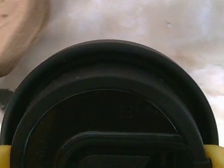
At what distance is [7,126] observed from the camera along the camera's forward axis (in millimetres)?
99

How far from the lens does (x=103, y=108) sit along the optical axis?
3.28 inches

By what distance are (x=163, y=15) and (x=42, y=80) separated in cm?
17.7

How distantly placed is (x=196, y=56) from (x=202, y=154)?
17.7 cm

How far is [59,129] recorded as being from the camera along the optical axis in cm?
8.5

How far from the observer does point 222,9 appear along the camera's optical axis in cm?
23.8

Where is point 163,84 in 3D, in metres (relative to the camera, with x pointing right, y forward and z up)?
(0.019, 0.090, 0.000)

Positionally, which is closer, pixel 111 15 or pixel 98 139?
pixel 98 139

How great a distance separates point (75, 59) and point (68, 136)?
0.028 m

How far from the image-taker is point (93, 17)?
0.243 m

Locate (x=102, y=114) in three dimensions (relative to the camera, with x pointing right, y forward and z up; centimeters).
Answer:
(-0.3, 8.4, -1.0)

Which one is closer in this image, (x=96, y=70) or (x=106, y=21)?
(x=96, y=70)

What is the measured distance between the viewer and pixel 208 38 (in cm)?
24.1

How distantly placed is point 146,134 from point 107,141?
0.51 inches

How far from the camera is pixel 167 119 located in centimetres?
8.3

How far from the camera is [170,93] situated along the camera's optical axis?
84mm
